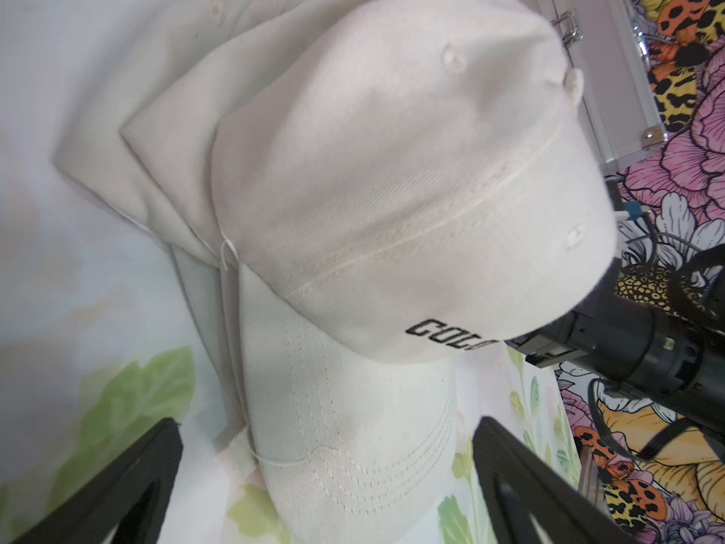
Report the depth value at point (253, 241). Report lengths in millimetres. 103
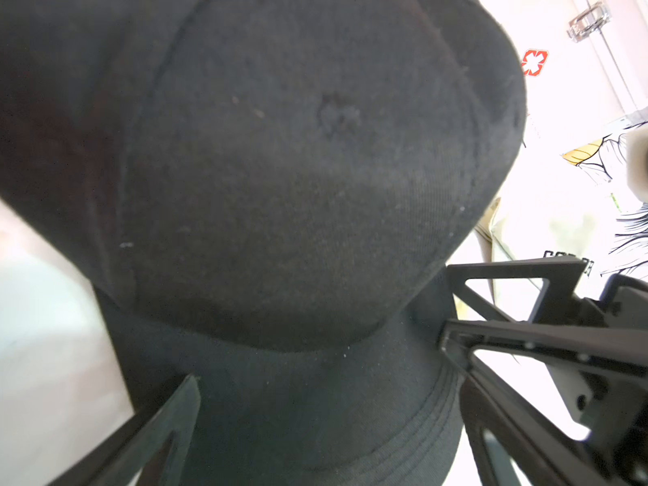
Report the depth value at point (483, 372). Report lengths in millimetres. 118
